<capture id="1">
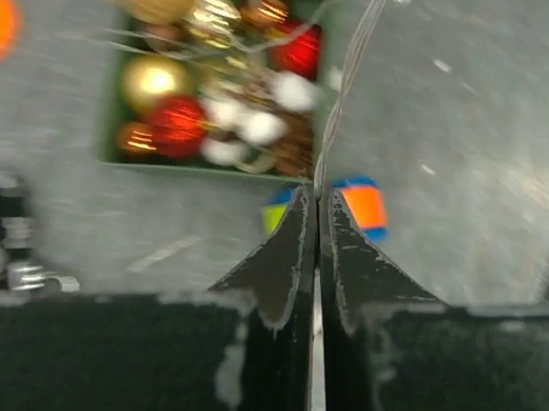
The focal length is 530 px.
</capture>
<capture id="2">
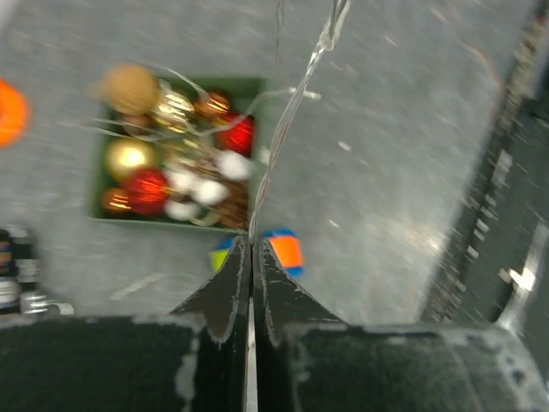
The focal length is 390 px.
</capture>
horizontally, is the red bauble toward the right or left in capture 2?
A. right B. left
B.
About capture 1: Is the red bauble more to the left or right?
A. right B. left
B.
